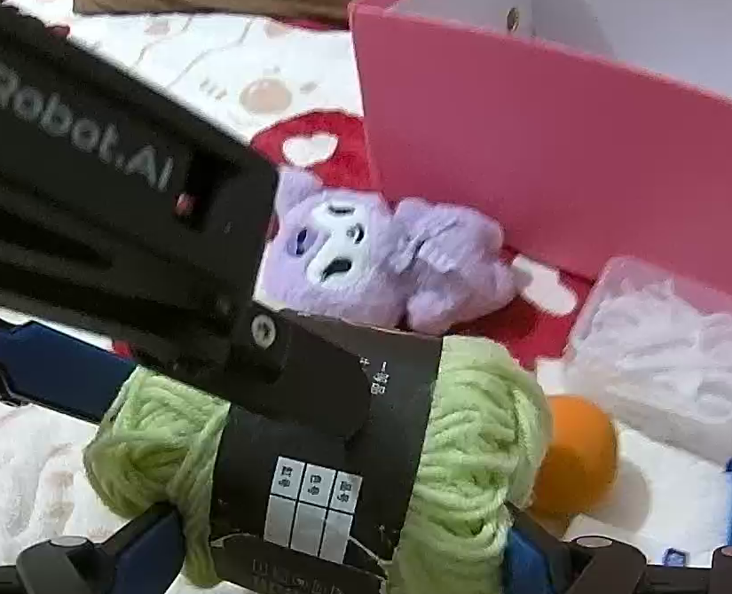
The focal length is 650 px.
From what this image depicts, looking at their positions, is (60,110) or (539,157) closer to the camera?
(60,110)

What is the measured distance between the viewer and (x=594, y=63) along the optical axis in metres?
0.22

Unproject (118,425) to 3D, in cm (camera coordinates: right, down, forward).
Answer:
(-5.4, 2.7, 13.6)

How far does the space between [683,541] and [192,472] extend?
167 millimetres

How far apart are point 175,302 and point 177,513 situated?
6.6 centimetres

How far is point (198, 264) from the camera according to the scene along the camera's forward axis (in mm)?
74

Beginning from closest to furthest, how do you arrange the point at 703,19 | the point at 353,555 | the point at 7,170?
1. the point at 7,170
2. the point at 353,555
3. the point at 703,19

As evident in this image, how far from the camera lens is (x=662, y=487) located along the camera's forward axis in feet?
0.70

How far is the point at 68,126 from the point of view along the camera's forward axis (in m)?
0.06

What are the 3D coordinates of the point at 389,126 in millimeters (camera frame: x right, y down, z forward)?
(12, -79, 302)

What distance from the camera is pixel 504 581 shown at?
0.12 meters

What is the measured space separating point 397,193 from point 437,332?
9.2 centimetres

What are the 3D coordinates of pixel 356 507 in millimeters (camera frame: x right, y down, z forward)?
(-2, 40, 123)

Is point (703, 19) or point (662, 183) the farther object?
point (703, 19)

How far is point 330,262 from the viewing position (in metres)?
0.27

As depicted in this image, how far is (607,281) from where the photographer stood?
10.18 inches

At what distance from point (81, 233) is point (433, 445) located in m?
0.08

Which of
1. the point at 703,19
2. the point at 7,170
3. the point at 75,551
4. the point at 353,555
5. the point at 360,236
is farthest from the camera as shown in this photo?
the point at 703,19

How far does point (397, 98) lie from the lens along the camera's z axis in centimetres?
28.8

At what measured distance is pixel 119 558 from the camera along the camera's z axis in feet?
0.33

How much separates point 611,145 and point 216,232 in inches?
8.11

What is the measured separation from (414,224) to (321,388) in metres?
0.16

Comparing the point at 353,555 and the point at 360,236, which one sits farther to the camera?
the point at 360,236
